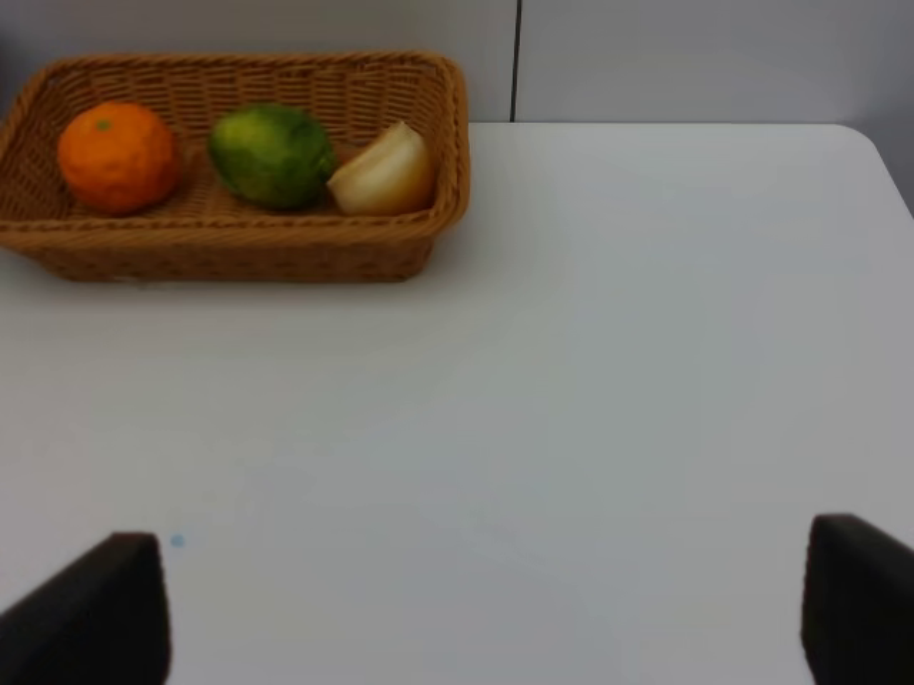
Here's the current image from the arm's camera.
Please report the distance between the fingertips and the orange-tan basket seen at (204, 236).
A: 656 mm B: 401 mm
Answer: B
